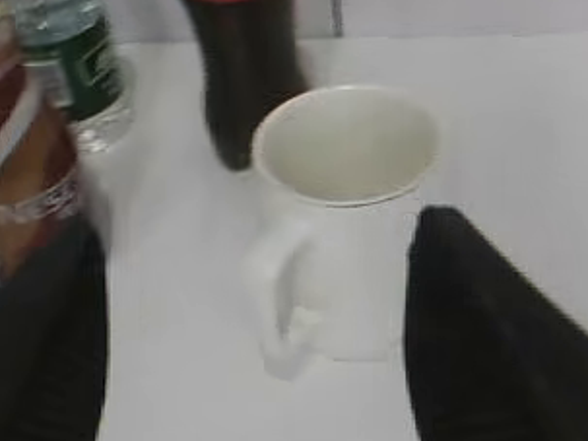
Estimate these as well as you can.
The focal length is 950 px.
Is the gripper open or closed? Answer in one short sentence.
The gripper is open.
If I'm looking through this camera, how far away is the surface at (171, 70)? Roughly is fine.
60cm.
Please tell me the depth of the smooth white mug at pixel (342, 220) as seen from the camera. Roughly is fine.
37cm.
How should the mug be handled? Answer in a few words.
Gently, keeping it upright.
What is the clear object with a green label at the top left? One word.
Bottle
